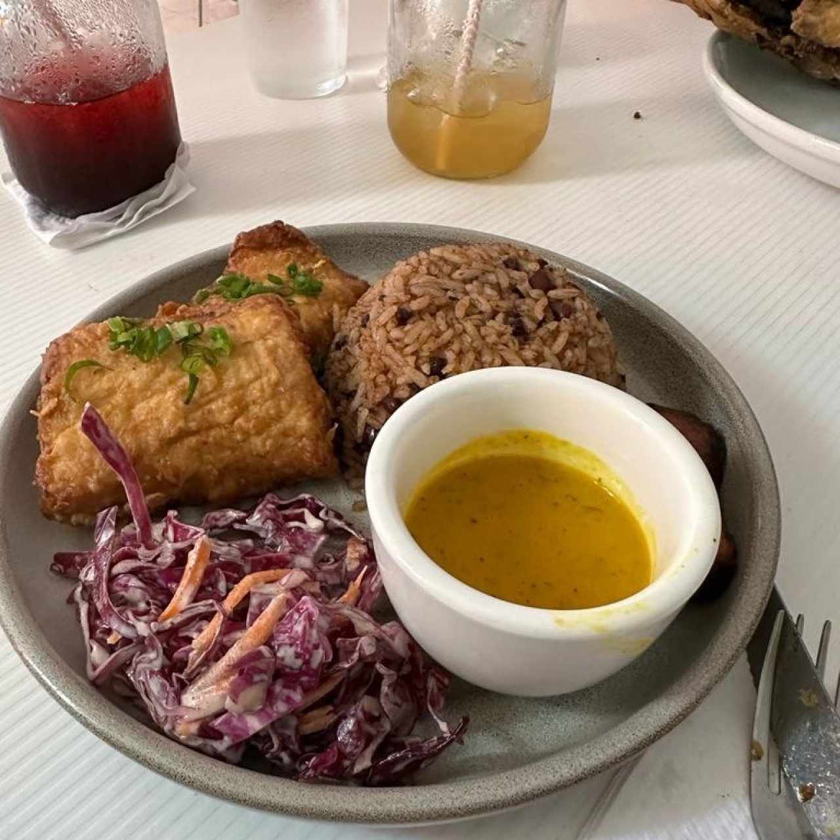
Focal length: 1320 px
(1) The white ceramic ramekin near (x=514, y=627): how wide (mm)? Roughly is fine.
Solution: about 100 mm
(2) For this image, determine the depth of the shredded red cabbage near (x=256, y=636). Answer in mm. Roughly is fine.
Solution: about 377 mm
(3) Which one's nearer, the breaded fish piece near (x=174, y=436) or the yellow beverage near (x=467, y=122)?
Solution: the breaded fish piece
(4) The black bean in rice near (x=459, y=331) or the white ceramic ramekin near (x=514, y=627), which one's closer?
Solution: the white ceramic ramekin
